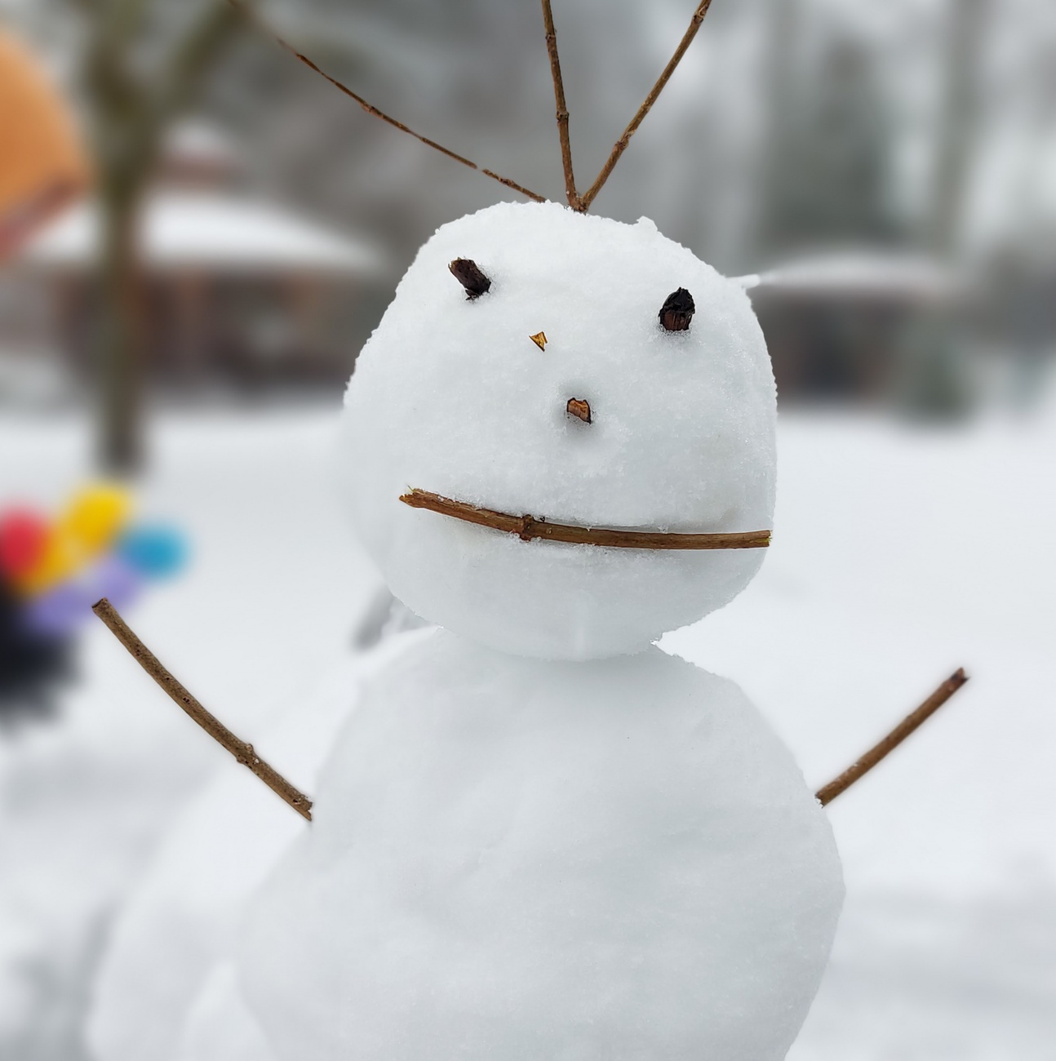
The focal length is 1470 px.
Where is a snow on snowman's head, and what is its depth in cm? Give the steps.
Location: (546, 448)
Edges: (543, 202), (581, 658)
Size in pixels = √((581 − 543)² + (658 − 202)²) = 458 px
Actual size ≈ 21.5 cm
Depth = focal length × actual size ÷ size in pixels = 1470 × 21.5 ÷ 458 = 69.0 cm
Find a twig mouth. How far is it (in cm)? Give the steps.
Location: (582, 531)
Edges: (400, 499), (763, 548)
Size in pixels = √((763 − 400)² + (548 − 499)²) = 366 px
Actual size ≈ 16.9 cm
Depth = focal length × actual size ÷ size in pixels = 1470 × 16.9 ÷ 366 = 67.9 cm
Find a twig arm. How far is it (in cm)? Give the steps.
Location: (200, 710)
Edges: (91, 605), (310, 818)
Size in pixels = √((310 − 91)² + (818 − 605)²) = 305 px
Actual size ≈ 15.3 cm
Depth = focal length × actual size ÷ size in pixels = 1470 × 15.3 ÷ 305 = 73.7 cm
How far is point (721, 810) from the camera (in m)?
0.709
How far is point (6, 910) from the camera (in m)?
1.072
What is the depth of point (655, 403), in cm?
68.1
